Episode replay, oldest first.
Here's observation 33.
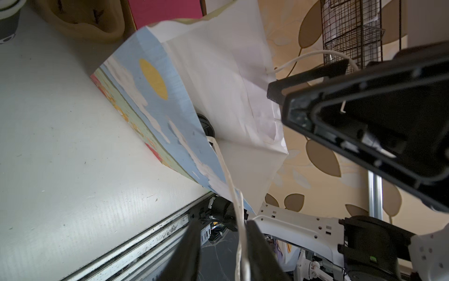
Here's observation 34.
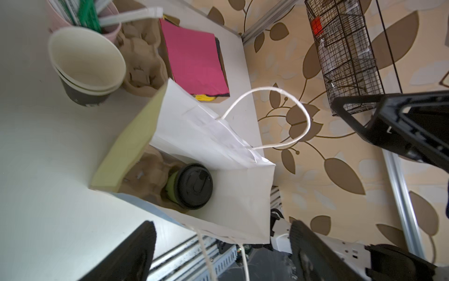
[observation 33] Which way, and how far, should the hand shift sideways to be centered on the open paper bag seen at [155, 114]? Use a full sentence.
Relative to the jaws, the side-to-side position of the open paper bag seen at [155, 114] is 0.073 metres to the left.

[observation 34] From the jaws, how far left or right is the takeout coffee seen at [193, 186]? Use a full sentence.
The side offset from the fingertips to the takeout coffee seen at [193, 186] works out to 0.060 metres to the left.

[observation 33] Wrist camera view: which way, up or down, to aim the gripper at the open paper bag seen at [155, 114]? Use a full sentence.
Per the wrist feed, pointing the jaws at the open paper bag seen at [155, 114] needs a move up.

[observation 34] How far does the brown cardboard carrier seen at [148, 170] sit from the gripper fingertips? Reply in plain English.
Distance from the fingertips to the brown cardboard carrier seen at [148, 170]: 0.310 metres.

